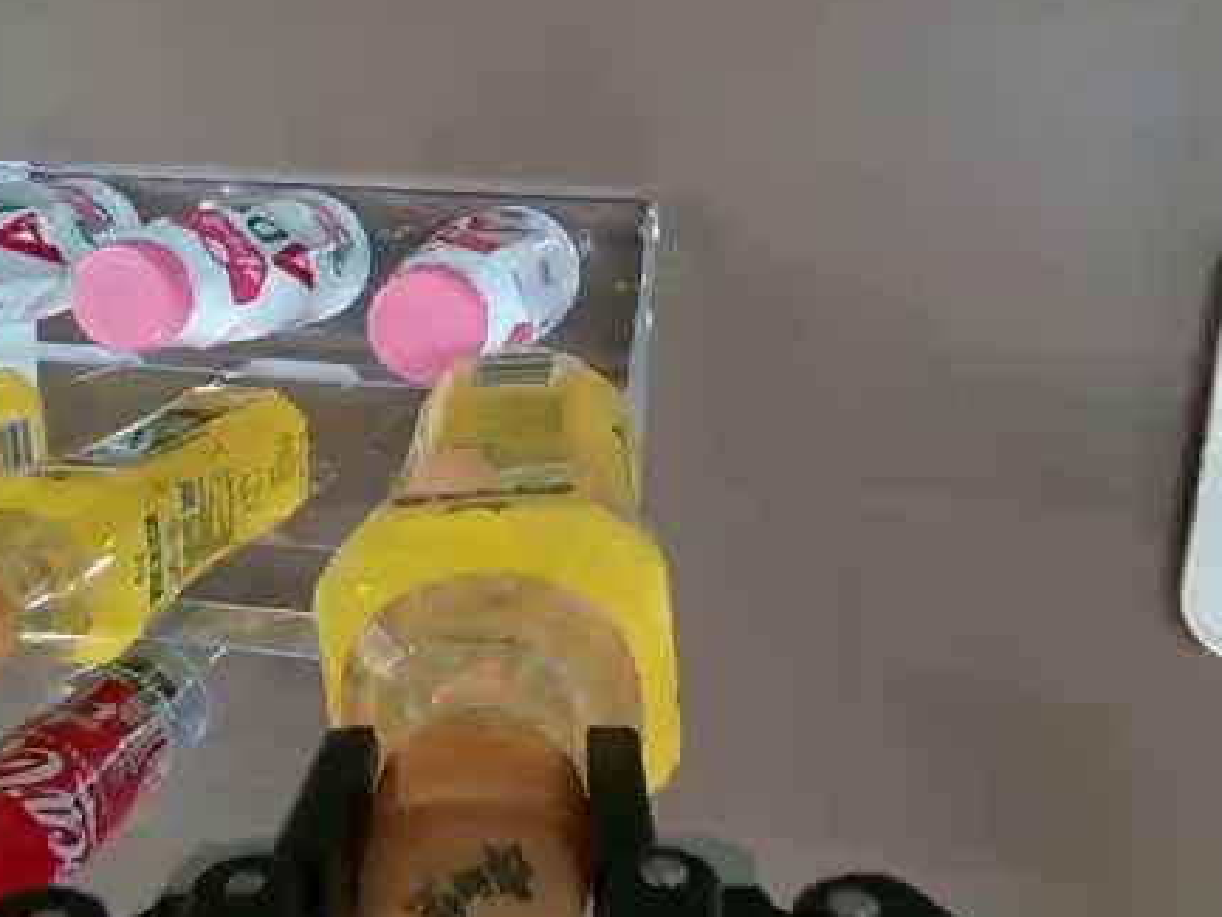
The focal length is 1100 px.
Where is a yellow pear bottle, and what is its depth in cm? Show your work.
Location: (498, 599)
Edges: (329, 694), (673, 645)
Size in pixels = sqrt((673 - 329)**2 + (694 - 645)**2) = 347 px
Real size ~ 5.8 cm
Depth = focal length * real size / size in pixels = 1100 * 5.8 / 347 = 18.4 cm
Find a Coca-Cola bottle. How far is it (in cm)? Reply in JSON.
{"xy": [15, 822], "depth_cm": 31.5}
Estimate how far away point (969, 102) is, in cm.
51.6
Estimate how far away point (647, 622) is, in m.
0.18
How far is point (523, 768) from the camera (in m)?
0.14
